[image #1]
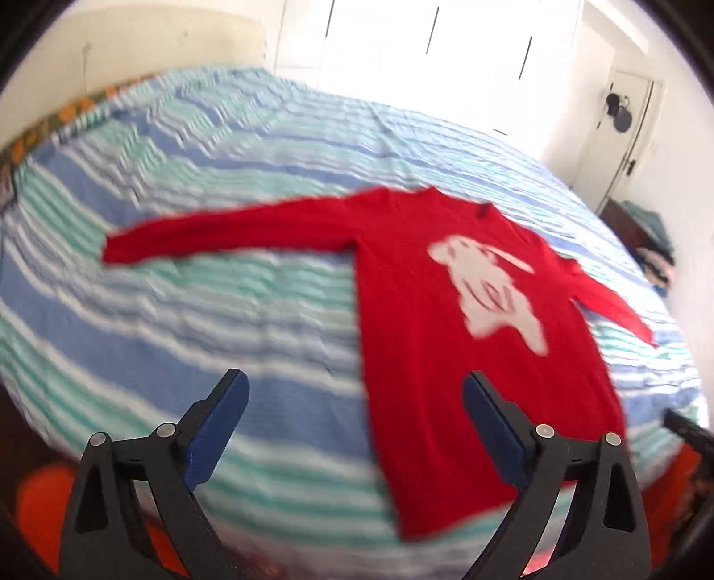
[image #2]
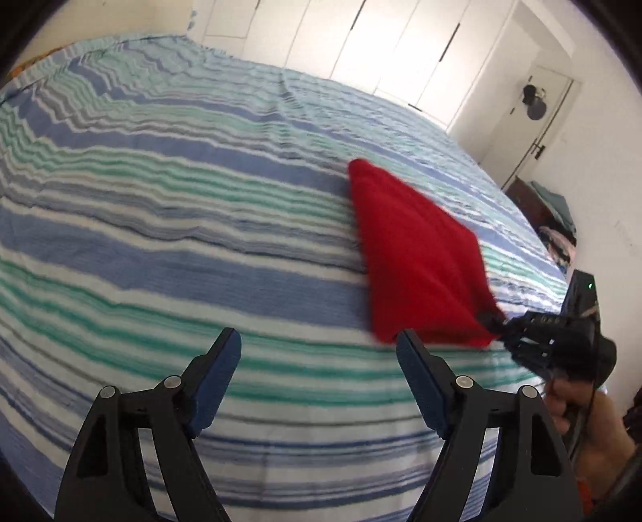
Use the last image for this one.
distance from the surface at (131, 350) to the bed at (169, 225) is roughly 12.4 centimetres
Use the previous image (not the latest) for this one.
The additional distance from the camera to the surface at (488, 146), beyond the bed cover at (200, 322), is 81.4 centimetres.
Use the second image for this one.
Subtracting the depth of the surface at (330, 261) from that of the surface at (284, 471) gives -12.6 centimetres.
